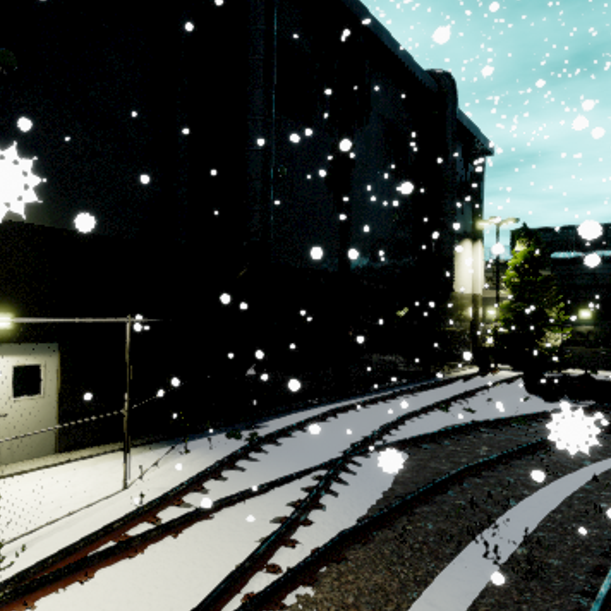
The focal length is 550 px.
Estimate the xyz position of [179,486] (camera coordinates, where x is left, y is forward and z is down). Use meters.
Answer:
(2.09, 8.78, 2.97)

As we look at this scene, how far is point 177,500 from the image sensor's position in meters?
8.48

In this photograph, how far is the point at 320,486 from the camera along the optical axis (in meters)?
9.18

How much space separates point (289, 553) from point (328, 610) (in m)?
1.21

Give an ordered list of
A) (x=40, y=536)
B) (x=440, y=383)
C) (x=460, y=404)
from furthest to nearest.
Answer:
(x=440, y=383) > (x=460, y=404) > (x=40, y=536)

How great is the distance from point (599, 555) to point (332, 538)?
3.59 metres

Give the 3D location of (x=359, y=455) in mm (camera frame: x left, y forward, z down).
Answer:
(-1097, 11979, 3246)

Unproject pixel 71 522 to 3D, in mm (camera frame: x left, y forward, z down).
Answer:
(3508, 7834, 3241)

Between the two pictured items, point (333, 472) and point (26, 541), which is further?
point (333, 472)

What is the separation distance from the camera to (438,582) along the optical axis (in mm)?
6967

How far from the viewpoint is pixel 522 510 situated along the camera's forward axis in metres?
9.85

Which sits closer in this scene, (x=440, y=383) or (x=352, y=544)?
(x=352, y=544)

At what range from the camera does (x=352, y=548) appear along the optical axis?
742 centimetres

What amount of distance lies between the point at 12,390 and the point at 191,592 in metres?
7.00

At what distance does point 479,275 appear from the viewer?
39.9m

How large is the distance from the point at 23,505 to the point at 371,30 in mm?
21814

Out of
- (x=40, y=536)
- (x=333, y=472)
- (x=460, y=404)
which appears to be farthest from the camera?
(x=460, y=404)

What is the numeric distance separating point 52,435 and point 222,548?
6354mm

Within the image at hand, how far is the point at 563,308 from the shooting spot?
4042 centimetres

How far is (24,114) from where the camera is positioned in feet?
35.8

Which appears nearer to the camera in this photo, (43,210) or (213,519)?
(213,519)

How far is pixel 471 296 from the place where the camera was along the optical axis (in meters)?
39.9

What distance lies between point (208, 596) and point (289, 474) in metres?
4.57
